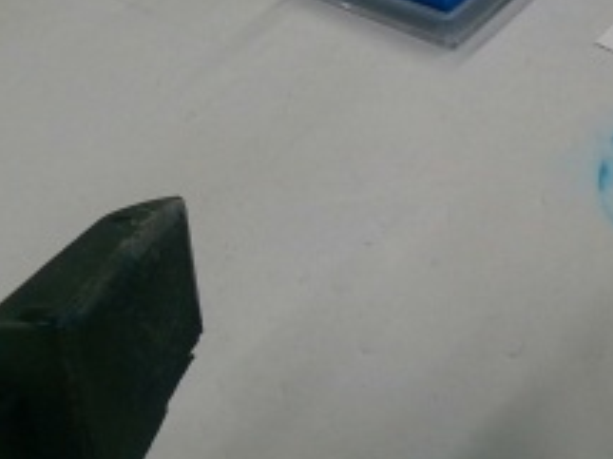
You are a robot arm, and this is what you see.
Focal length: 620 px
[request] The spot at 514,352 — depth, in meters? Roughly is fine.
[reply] 0.14 m
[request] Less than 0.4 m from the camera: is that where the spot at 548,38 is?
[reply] yes
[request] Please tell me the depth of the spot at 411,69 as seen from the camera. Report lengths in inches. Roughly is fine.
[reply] 9 in
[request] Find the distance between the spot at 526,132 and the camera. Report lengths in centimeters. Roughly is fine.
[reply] 18 cm
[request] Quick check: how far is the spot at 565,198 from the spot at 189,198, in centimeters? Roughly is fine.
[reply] 12 cm
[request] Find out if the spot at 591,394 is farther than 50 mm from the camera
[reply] yes
